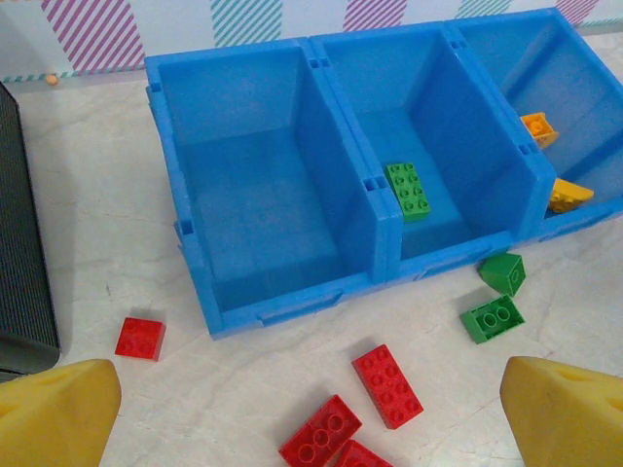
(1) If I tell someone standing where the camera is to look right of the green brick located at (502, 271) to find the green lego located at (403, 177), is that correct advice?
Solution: No.
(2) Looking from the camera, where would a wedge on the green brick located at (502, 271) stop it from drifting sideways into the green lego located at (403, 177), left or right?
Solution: Left.
